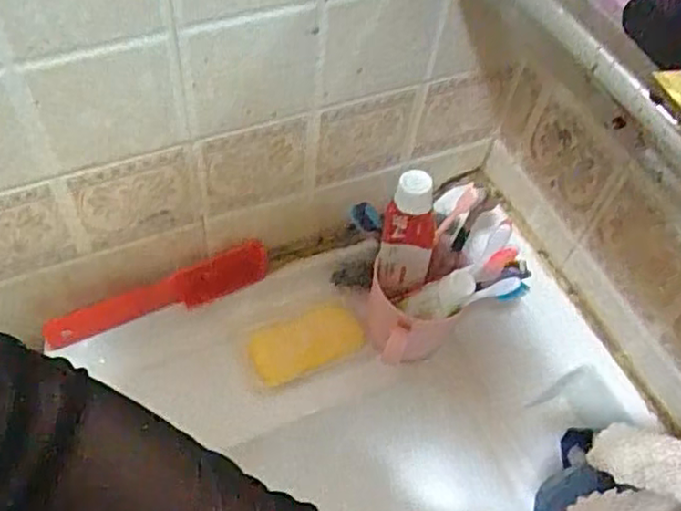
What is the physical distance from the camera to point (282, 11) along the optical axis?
0.430m

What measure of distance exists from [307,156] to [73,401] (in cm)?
30.9

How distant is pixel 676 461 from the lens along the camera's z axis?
0.297 m

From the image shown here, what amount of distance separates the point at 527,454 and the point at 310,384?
0.700ft

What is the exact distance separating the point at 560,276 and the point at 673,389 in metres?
0.141

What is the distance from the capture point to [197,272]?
618 millimetres

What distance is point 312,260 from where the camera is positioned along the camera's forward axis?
0.662m

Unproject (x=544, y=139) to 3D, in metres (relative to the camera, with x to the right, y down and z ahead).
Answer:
(0.182, -0.103, 0.590)

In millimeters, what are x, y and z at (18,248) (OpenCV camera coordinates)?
(-250, -5, 501)

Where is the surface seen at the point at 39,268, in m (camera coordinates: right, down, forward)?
(-0.248, 0.011, 0.532)

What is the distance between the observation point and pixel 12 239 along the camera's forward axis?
0.491 m

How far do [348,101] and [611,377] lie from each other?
331 millimetres

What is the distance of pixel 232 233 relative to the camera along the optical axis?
598 mm

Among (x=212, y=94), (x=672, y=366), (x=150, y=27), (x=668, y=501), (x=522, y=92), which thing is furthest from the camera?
(x=522, y=92)

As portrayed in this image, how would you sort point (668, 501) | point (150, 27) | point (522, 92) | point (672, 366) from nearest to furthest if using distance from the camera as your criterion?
point (668, 501) < point (150, 27) < point (672, 366) < point (522, 92)

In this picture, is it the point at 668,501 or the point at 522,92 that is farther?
the point at 522,92

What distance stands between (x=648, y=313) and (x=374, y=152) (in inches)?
10.35

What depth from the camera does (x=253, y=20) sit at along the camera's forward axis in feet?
1.399

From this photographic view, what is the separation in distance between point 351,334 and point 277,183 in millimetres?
159

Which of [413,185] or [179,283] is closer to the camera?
[413,185]

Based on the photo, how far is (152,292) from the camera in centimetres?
60.8

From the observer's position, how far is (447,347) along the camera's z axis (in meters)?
0.634

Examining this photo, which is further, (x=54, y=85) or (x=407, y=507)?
(x=407, y=507)
